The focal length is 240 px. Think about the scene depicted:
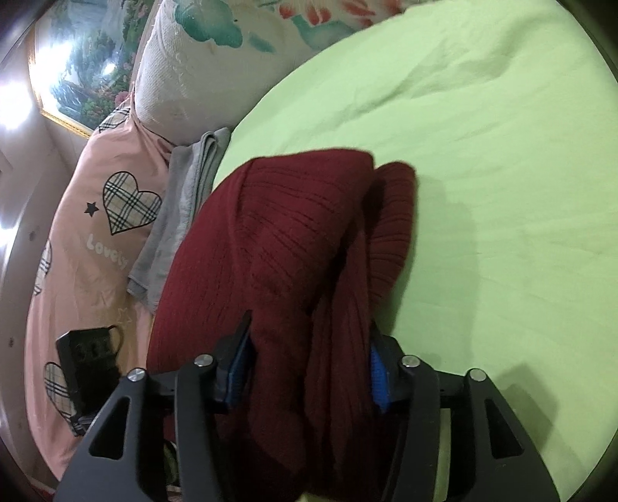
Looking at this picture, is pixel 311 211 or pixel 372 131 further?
pixel 372 131

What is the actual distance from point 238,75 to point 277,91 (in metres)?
0.10

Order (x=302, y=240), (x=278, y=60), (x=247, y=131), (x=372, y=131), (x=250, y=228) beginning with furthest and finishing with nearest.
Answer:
1. (x=247, y=131)
2. (x=278, y=60)
3. (x=372, y=131)
4. (x=250, y=228)
5. (x=302, y=240)

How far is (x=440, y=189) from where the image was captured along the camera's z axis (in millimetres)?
136

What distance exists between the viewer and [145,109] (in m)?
0.48

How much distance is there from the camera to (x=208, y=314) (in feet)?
0.47

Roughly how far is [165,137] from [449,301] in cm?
81.6

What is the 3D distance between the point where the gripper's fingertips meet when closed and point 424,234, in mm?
88

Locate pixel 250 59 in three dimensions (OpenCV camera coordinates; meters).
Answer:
(-0.108, -0.379, 0.338)

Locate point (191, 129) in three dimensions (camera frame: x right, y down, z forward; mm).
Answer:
(-320, -352, 544)

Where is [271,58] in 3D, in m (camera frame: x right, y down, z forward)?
(-0.065, -0.371, 0.334)

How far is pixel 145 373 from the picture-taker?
0.07 m

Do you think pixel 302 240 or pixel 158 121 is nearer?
pixel 302 240

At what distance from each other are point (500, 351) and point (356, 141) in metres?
0.21

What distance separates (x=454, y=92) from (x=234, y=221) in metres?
0.21

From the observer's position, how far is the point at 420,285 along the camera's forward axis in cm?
12.6

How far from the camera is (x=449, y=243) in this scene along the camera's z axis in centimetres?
12.1

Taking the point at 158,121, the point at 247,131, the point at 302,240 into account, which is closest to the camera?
the point at 302,240

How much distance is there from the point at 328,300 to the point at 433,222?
0.08 m

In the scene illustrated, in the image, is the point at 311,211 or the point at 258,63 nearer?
the point at 311,211

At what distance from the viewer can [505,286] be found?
0.285 ft

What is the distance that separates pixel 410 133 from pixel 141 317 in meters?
0.74

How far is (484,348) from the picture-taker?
85 mm

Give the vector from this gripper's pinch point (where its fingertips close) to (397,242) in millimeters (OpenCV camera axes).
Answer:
(52, -44, 2)

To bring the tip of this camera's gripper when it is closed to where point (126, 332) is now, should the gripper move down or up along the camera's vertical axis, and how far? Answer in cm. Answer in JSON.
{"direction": "down", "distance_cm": 17.4}

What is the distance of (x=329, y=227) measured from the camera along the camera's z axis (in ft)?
0.39

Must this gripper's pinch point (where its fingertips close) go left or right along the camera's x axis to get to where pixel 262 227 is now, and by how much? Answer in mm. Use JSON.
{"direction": "left", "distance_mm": 27}
